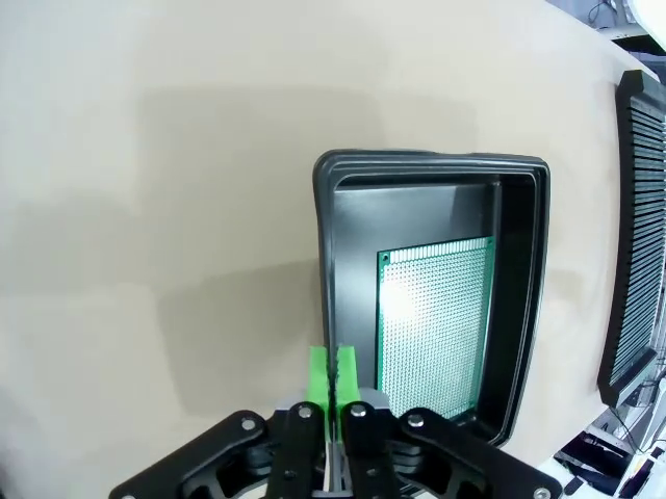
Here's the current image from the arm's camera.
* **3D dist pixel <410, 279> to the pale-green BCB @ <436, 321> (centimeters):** 3.0
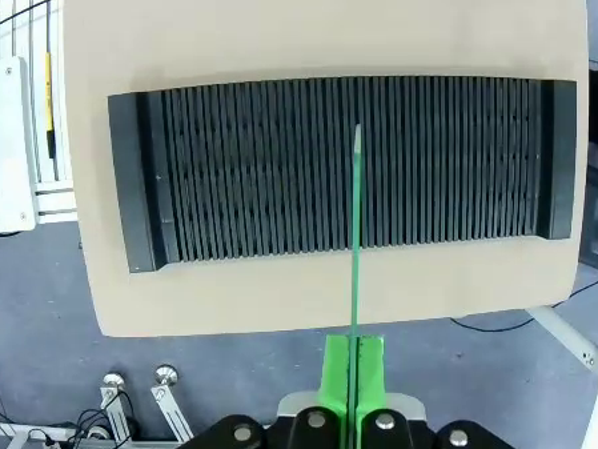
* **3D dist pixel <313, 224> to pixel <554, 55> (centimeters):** 34.3
